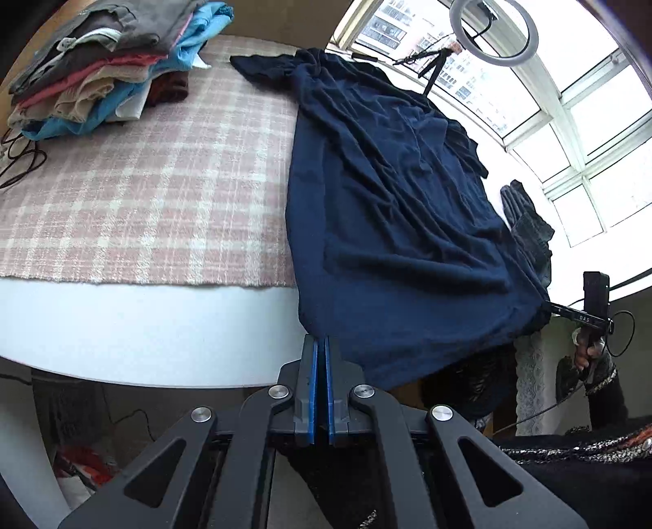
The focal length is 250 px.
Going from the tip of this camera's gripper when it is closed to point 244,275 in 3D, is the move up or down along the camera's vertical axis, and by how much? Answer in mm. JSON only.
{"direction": "up", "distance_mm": 34}

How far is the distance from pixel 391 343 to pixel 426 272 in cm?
9.0

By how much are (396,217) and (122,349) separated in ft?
0.966

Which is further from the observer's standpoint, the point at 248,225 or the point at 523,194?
the point at 523,194

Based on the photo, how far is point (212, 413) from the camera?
62 millimetres

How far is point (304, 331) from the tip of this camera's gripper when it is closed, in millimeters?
73

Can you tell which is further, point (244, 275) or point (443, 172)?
point (443, 172)

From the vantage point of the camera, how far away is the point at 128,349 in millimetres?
138

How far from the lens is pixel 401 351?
0.672ft

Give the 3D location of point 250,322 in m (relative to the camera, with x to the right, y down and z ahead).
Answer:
(-0.056, 0.037, 0.185)

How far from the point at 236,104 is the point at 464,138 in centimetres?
49.8

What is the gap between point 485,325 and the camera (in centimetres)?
25.1

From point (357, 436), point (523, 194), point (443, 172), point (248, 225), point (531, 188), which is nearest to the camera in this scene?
point (357, 436)

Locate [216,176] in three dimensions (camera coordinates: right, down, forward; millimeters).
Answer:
(-102, -92, 209)

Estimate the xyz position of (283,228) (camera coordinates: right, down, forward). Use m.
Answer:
(-0.036, -0.041, 0.219)

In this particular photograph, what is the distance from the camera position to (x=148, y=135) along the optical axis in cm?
18.9

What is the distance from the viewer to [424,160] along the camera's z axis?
350 millimetres

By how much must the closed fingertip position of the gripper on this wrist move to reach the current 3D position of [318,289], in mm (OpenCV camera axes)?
(-4, -23, 70)

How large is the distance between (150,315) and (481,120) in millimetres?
1165

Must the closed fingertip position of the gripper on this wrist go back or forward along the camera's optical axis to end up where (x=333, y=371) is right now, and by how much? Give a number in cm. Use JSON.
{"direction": "back", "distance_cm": 4.1}

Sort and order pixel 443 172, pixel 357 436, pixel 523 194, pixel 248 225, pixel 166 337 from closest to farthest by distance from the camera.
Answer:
pixel 357 436 → pixel 166 337 → pixel 248 225 → pixel 443 172 → pixel 523 194

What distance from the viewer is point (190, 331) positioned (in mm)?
164

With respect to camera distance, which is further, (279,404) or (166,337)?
(166,337)

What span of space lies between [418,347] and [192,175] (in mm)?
266

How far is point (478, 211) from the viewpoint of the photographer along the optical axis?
1.198 feet

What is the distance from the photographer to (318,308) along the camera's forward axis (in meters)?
0.190

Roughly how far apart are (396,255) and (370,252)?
1.13 inches
